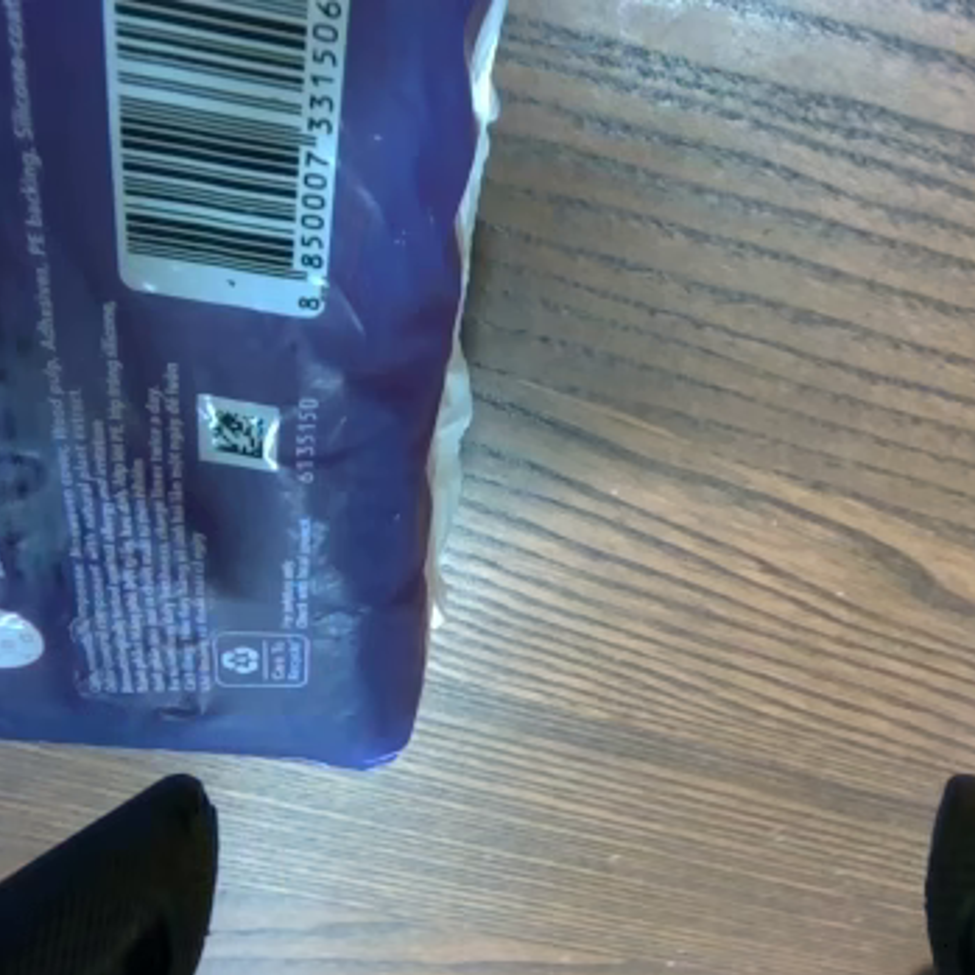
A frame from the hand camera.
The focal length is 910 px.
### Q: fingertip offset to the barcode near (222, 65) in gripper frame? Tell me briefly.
Roughly 2.7cm to the left, 7.2cm up and 1.2cm forward.

